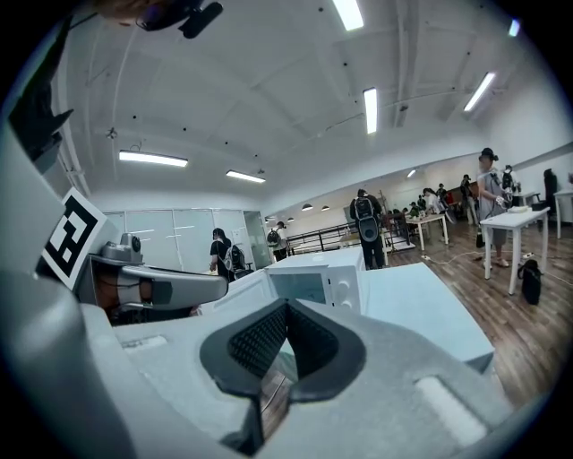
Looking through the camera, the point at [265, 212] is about 5.184 m away.
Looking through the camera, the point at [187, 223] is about 2.843 m away.
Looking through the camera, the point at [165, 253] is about 2.306 m away.
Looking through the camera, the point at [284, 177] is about 4.621 m away.
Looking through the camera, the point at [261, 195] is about 5.208 m away.
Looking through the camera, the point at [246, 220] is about 4.545 m away.
